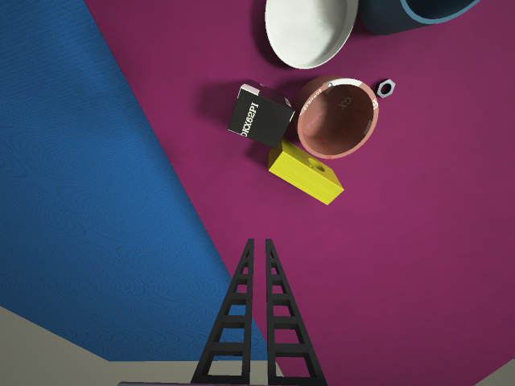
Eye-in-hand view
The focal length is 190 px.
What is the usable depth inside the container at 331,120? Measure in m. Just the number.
0.064

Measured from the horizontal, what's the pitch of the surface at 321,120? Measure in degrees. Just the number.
0

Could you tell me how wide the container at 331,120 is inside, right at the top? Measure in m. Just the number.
0.078

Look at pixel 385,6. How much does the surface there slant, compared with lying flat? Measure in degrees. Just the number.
90

